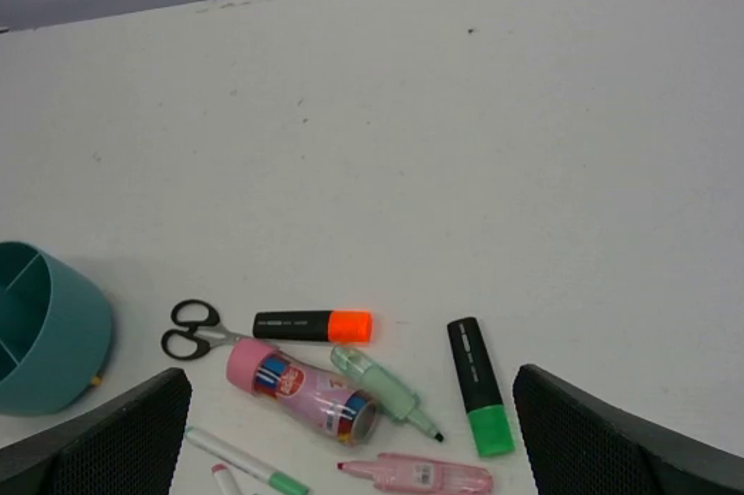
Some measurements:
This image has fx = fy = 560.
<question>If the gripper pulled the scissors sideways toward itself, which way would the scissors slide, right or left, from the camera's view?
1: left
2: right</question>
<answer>2: right</answer>
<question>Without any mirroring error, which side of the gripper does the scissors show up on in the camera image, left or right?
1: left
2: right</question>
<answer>1: left</answer>
